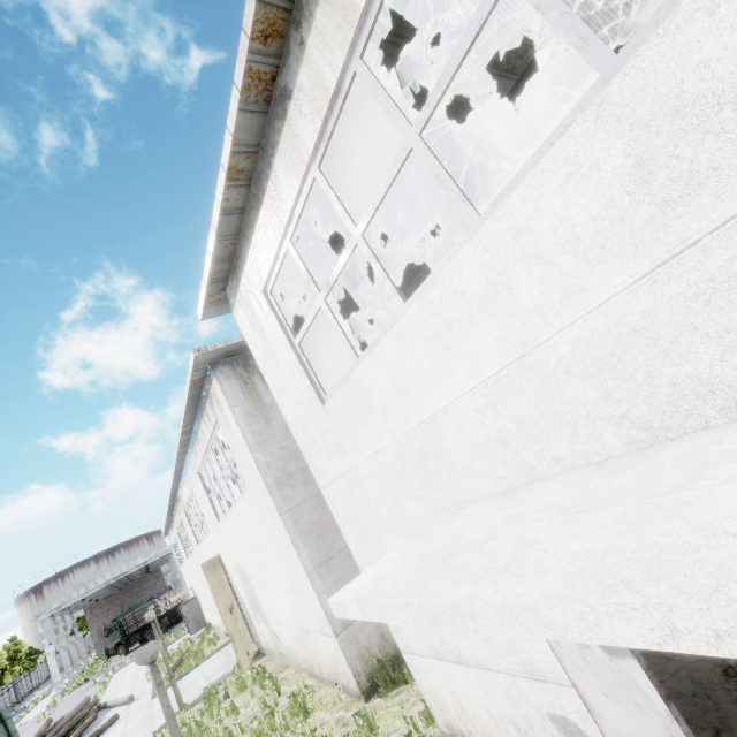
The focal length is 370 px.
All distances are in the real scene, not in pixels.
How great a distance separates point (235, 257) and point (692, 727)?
8126mm

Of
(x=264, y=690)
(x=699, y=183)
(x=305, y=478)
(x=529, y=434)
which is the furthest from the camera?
(x=264, y=690)

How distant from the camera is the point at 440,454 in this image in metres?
3.76

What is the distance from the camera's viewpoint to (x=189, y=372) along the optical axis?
916 centimetres

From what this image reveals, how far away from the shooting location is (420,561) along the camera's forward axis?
2.67 meters

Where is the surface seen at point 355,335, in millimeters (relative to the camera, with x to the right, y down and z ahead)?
(-285, -706, 7926)

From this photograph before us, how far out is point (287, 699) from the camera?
30.3 ft

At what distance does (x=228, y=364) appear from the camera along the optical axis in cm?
933

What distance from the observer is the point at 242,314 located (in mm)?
6688

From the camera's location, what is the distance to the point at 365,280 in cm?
895

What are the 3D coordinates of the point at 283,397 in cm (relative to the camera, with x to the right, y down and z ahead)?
(-144, 50, 629)

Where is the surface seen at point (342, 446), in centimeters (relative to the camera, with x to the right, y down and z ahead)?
(-37, 110, 521)

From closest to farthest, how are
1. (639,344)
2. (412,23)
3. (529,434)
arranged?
1. (639,344)
2. (529,434)
3. (412,23)

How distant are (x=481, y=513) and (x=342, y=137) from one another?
537 cm

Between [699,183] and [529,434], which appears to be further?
[529,434]

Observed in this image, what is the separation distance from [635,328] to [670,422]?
0.59 metres

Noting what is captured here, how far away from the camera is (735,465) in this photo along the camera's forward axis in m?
1.54

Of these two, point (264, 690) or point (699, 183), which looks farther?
point (264, 690)

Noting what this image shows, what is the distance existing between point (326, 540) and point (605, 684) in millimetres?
6375

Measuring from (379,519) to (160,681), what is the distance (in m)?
3.15

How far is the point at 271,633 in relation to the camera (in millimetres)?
11961

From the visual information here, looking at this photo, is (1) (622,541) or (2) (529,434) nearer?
(1) (622,541)

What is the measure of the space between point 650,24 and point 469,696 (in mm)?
6332
